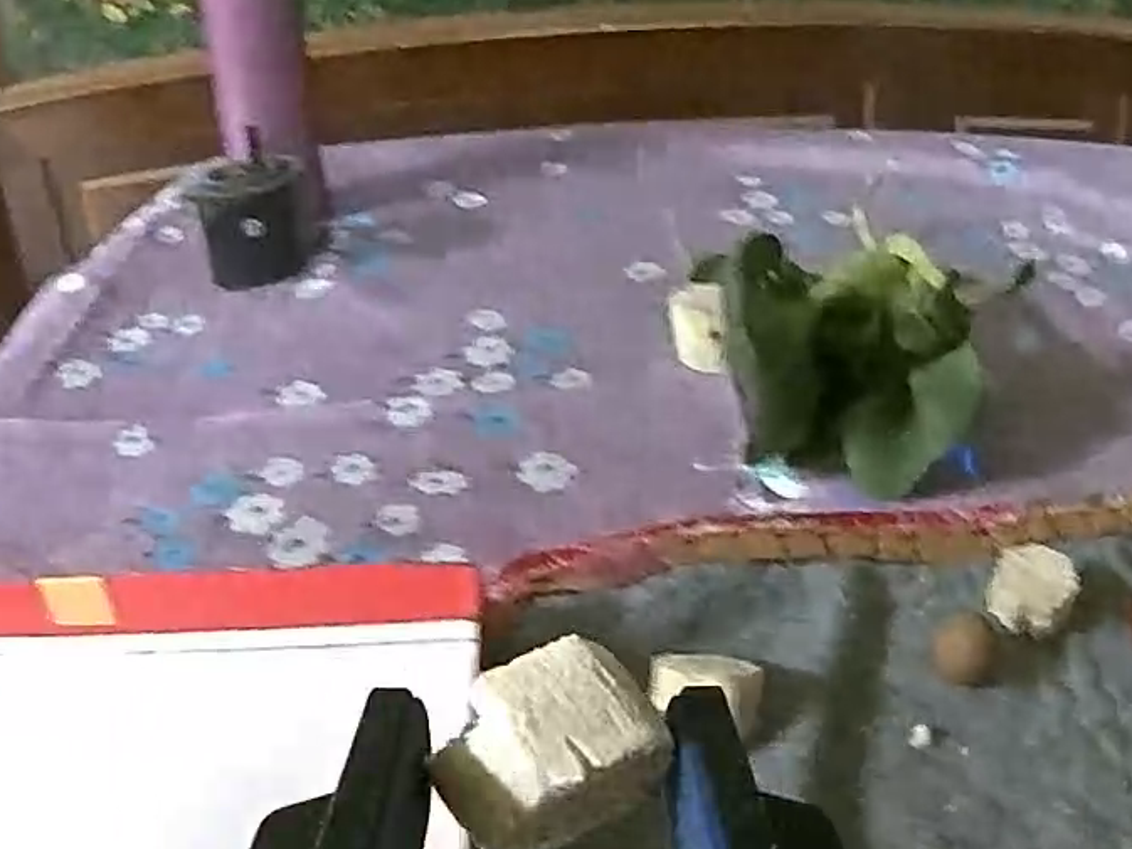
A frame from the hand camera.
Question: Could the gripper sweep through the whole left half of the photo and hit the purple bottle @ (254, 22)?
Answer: yes

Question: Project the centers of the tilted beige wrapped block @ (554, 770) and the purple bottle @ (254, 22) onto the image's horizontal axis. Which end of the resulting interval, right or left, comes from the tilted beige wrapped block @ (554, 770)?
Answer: right

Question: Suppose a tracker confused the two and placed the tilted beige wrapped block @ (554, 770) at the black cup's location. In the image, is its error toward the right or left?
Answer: left

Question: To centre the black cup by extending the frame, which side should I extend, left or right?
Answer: left

